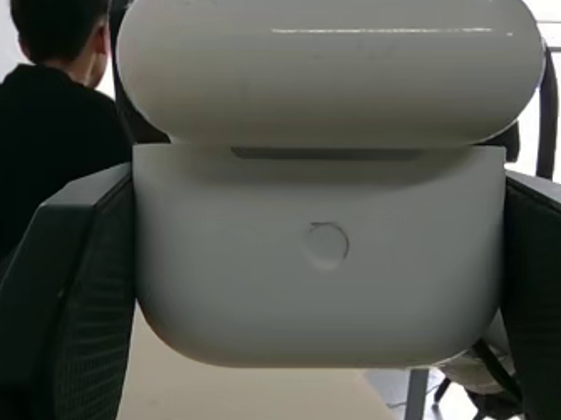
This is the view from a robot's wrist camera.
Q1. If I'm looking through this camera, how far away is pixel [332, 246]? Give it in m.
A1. 0.087 m

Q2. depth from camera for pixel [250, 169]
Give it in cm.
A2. 8.5 cm

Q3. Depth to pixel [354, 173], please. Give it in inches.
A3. 3.4 in

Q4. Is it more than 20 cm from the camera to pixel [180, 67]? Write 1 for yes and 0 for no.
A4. 0

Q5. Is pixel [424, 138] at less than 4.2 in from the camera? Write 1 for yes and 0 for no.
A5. 1

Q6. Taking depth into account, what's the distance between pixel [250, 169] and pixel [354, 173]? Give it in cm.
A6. 1.3 cm

